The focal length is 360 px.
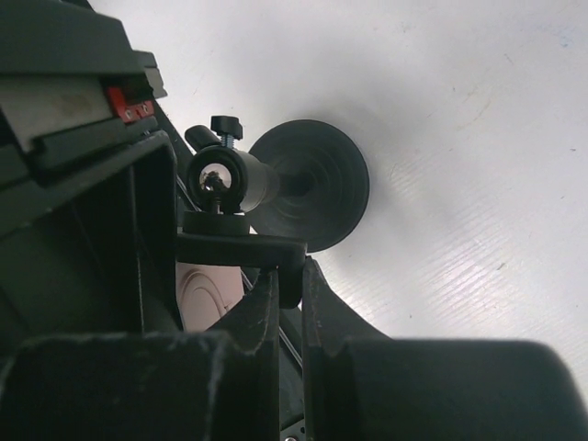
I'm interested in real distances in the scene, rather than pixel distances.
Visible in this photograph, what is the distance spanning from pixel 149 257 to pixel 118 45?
5.4 cm

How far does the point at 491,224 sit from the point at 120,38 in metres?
0.293

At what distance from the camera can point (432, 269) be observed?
1.000ft

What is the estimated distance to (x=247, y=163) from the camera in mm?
165

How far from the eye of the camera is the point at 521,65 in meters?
0.274

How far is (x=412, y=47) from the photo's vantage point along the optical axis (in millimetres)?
299

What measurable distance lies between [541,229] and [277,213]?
0.208 meters

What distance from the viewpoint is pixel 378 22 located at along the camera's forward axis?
12.07 inches

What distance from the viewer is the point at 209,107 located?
0.366 metres

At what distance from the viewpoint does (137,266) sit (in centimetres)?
8.6

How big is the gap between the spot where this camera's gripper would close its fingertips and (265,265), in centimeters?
1.7

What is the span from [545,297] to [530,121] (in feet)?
0.451

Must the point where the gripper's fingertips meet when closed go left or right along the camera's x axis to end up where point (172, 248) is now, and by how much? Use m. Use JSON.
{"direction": "left", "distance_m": 0.035}

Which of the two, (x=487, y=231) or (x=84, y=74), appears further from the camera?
(x=487, y=231)

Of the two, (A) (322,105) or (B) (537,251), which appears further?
(A) (322,105)

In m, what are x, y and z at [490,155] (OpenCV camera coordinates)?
(0.156, -0.056, 0.285)

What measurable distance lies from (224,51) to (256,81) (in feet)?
0.158

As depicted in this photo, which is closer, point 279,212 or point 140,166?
point 140,166

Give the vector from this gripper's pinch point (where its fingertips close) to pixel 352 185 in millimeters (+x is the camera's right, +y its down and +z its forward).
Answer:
(49, -51, 148)

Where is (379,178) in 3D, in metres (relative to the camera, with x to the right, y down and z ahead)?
(0.074, -0.041, 0.315)

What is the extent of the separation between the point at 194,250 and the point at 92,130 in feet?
0.241

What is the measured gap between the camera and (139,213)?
0.095 m

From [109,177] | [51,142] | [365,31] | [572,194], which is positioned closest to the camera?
[51,142]

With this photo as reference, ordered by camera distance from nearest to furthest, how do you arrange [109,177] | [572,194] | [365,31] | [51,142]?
[51,142] < [109,177] < [572,194] < [365,31]

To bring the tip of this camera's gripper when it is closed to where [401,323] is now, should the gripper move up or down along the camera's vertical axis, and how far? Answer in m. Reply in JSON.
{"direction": "down", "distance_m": 0.069}

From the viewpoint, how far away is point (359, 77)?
31.5cm

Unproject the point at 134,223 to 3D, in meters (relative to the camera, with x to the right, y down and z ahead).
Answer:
(-0.038, 0.000, 0.084)
